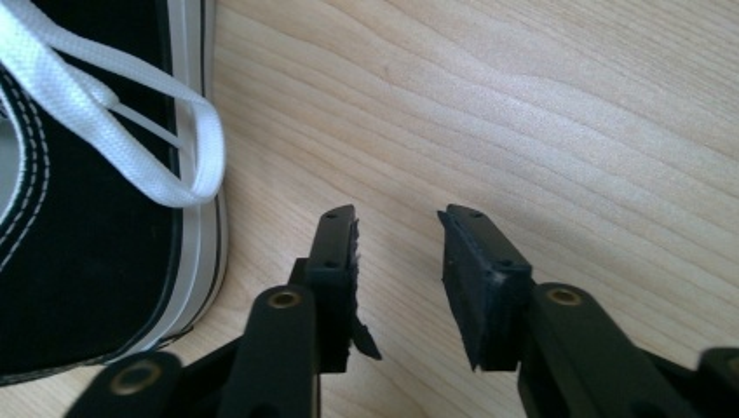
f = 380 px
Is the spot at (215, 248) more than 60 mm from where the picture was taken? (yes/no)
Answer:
yes
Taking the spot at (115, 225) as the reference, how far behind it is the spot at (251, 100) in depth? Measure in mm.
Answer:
48 mm
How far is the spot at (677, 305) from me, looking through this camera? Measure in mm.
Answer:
122 mm
